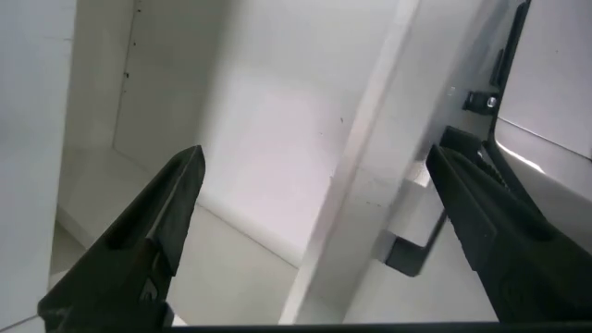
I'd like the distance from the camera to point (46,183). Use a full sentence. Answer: From the viewpoint of this photo, point (46,183) is 7.1 inches away.
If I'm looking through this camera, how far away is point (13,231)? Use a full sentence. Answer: Point (13,231) sits 7.0 inches from the camera.
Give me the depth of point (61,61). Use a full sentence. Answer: The camera is separated from point (61,61) by 6.5 inches.
